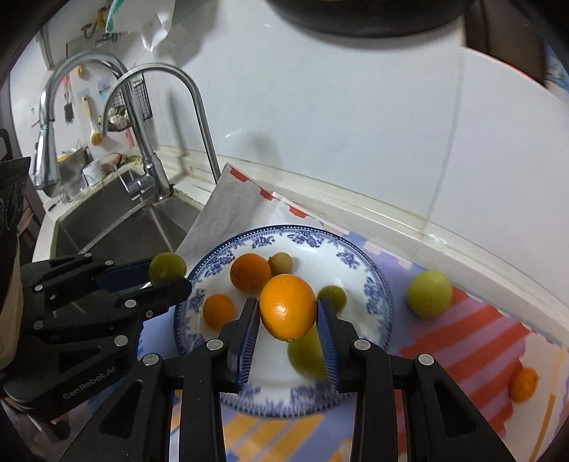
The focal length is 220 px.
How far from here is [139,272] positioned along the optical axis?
136 millimetres

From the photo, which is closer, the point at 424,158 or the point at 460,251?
the point at 424,158

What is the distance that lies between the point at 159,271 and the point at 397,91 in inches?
9.43

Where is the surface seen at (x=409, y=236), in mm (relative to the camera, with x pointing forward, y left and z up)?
(212, -133, 9)

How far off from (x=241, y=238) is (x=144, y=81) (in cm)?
54.2

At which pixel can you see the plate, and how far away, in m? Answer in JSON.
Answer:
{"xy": [376, 284], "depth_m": 0.209}

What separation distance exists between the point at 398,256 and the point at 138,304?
25.2 cm

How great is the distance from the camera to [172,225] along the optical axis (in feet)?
1.176

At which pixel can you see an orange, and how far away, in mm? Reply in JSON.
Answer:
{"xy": [287, 307], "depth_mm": 108}

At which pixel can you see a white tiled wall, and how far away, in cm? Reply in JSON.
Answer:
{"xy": [355, 124], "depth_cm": 18.8}

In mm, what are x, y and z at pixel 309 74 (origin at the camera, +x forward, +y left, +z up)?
(177, -23, 176)

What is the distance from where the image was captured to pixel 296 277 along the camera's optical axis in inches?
4.84

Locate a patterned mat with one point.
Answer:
[479,337]

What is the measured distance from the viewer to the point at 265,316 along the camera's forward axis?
0.112 m

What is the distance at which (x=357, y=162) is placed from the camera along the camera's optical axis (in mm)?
216

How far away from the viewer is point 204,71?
0.821ft

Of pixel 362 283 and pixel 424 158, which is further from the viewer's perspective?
pixel 362 283

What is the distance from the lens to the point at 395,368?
0.066m

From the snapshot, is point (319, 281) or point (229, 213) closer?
point (319, 281)

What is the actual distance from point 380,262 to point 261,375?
17.1cm

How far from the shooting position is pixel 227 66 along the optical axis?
0.729 feet
